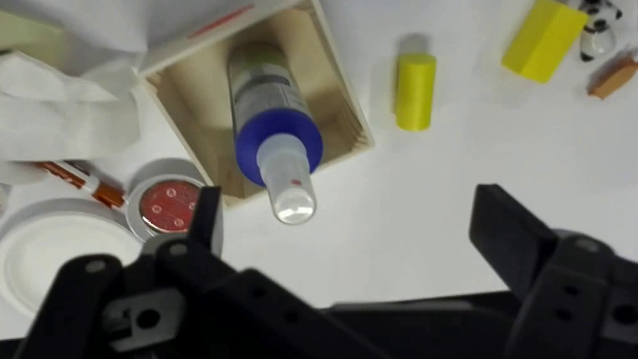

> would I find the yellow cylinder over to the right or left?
right
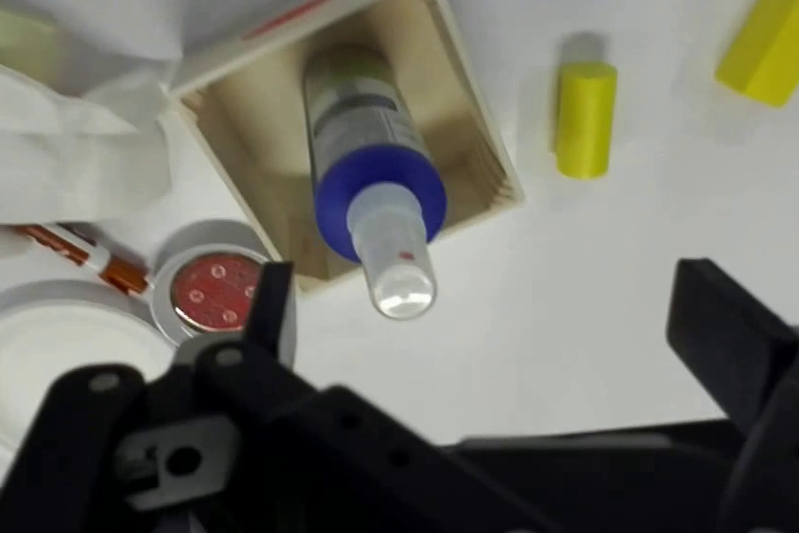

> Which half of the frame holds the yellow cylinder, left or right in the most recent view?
right
